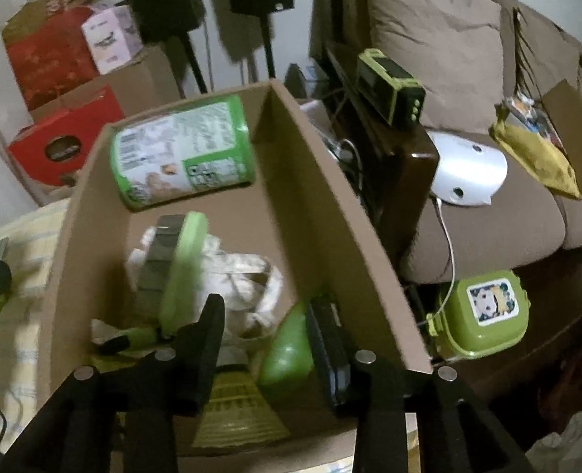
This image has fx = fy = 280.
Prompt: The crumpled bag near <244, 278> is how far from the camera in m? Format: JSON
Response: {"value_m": 0.240}

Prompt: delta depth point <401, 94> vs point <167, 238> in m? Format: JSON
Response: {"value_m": 0.137}

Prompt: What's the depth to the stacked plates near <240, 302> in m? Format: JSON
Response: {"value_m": null}

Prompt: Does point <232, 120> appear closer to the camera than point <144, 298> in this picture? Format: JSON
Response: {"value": false}

